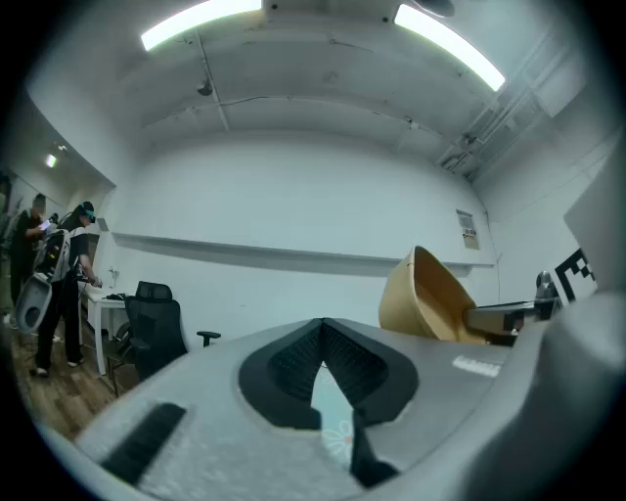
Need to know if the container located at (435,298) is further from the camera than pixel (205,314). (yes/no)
No
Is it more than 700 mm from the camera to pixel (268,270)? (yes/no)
Yes
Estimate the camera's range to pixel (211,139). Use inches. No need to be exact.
Close to 58 in.
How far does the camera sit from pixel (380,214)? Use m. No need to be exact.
About 1.35 m from the camera.
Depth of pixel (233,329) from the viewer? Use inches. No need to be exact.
Somewhere near 44 in.
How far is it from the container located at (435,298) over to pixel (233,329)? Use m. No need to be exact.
Somewhere around 1.46 m.
